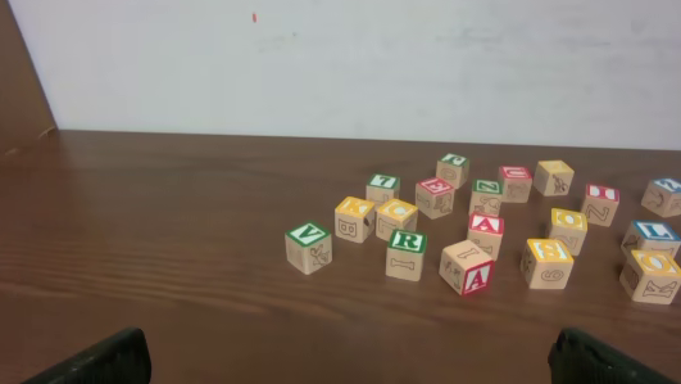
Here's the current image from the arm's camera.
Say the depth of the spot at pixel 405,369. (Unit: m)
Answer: 0.279 m.
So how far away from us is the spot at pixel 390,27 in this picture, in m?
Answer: 0.552 m.
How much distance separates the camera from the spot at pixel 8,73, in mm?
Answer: 615 mm.
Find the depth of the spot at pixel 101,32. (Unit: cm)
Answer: 61.4 cm.
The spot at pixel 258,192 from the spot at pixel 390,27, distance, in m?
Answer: 0.276 m.
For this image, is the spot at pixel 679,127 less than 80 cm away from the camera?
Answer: Yes.
